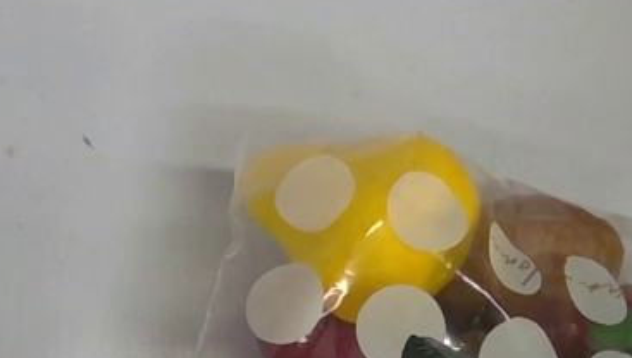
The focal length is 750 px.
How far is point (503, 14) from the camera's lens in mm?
430

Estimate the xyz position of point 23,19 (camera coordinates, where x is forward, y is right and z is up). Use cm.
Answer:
(34.5, -13.8, 7.6)

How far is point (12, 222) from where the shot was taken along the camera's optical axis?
31.6 centimetres

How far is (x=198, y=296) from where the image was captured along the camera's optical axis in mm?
333

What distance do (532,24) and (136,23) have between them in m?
0.21

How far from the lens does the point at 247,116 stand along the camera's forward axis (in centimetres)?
36.6

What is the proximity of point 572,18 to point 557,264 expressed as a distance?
0.20 m

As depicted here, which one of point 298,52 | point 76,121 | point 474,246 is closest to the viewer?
point 474,246

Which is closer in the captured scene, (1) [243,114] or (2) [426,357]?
(2) [426,357]

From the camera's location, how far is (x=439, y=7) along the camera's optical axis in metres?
0.42

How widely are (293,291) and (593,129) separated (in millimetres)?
234

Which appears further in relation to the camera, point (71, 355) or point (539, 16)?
point (539, 16)

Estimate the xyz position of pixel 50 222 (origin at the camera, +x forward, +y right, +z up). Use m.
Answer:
(0.321, -0.119, -0.019)

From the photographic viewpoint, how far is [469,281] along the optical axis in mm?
262

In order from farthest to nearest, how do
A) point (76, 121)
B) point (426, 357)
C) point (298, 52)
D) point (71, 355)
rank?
1. point (298, 52)
2. point (76, 121)
3. point (71, 355)
4. point (426, 357)

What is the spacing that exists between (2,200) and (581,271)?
0.785ft

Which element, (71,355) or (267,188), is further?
(71,355)

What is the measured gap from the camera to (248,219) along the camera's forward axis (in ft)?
0.91

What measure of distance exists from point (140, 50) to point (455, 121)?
16.2cm

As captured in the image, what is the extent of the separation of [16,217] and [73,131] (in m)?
0.05

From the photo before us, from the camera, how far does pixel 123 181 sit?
0.34 m

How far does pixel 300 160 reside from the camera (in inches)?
11.02

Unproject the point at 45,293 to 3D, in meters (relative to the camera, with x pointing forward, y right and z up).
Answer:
(0.311, -0.118, -0.050)
